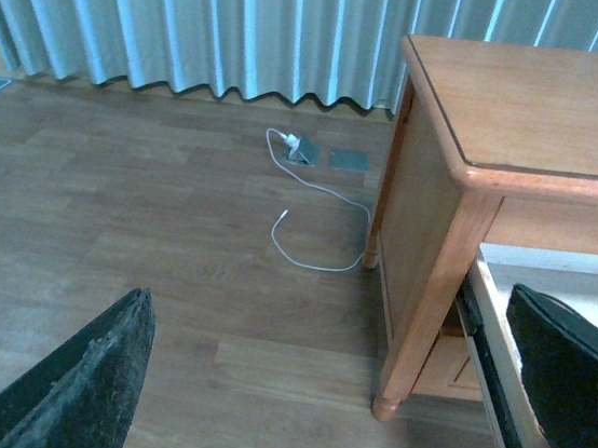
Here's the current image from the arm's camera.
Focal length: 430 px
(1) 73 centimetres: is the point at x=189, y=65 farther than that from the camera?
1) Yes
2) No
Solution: 1)
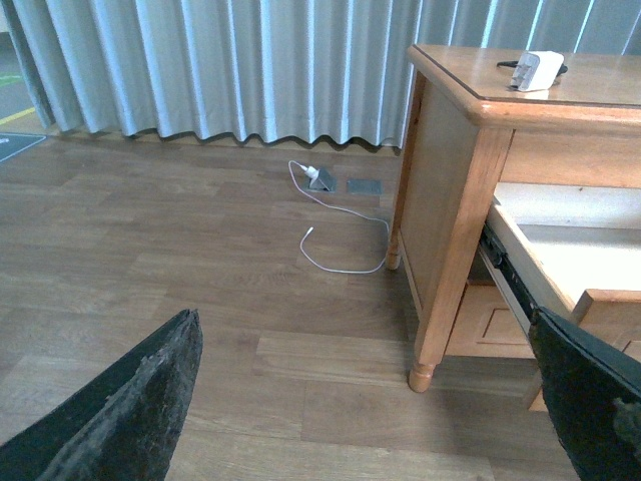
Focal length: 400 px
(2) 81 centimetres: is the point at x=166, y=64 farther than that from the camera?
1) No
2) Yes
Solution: 2)
